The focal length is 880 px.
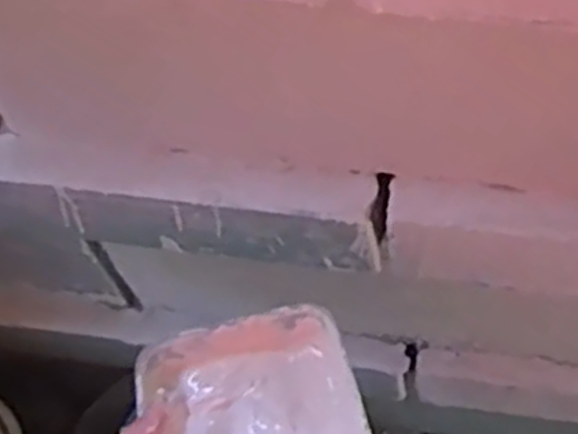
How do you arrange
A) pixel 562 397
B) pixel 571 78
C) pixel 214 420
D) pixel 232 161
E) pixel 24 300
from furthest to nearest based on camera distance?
pixel 24 300 → pixel 562 397 → pixel 232 161 → pixel 571 78 → pixel 214 420

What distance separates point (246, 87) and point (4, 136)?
198 mm

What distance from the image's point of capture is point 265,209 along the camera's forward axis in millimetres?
635

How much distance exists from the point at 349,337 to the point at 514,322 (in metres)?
0.164

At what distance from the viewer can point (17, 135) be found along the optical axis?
693mm

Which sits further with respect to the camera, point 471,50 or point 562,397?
point 562,397

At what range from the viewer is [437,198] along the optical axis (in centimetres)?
61.5

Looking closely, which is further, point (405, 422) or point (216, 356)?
point (405, 422)

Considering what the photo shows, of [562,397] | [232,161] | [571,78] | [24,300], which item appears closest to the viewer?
[571,78]

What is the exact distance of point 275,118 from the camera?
63.6 centimetres

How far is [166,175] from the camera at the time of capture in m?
0.657

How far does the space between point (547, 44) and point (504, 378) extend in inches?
14.45

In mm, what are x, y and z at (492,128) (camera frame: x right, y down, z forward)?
(142, -62, 606)

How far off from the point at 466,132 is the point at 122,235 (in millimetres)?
282

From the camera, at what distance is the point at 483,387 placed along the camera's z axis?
83.9 centimetres

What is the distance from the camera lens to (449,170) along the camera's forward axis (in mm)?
621

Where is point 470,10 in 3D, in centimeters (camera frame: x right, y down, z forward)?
(8.9, -10.1, 42.7)

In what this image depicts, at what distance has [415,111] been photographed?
61.2 centimetres

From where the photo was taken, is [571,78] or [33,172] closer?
[571,78]

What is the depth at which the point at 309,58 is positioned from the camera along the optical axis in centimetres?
61.3

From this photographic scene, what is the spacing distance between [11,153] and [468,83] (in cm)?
33.8

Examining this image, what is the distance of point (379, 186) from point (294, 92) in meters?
0.087

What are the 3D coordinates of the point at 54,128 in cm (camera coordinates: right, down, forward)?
(-16.2, -6.1, 66.9)
